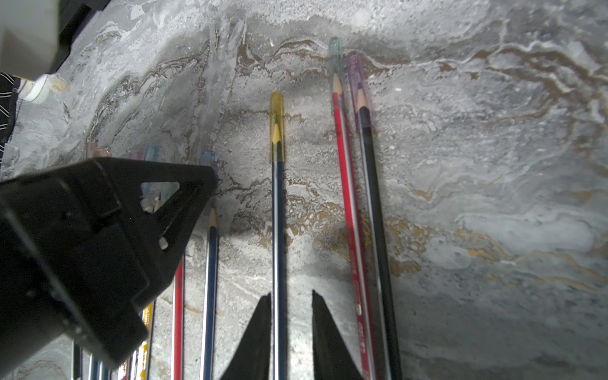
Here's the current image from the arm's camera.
How far from the camera would you say the yellow-capped pencil at (278, 230) is? Answer in a sentence.
=> Its depth is about 139 mm.
I need to know which is nearer the camera, the caps at (276, 105) or pixel (546, 338). Tell me briefly.
=> Pixel (546, 338), I think.
Camera-to-pixel (394, 297) range? Tell me briefly.
=> Estimated at 110 mm.
Measure the straight-line distance from the yellow-capped pencil at (278, 230) to pixel (52, 114). Answer in a sentence.
=> It's about 478 mm.
What distance separates pixel (475, 78) from the camera? Answer in a sentence.
=> Its depth is about 109 mm.
I'd like the distance from the camera to pixel (50, 163). Answer in a sentence.
=> It's 317 mm away.
Depth comparison between pixel (382, 148) and pixel (52, 114): which is farther? Answer in a sentence.
=> Pixel (52, 114) sits farther back.
Give me the range from the camera to pixel (175, 45). Tell me briefly.
=> Roughly 222 mm from the viewpoint.
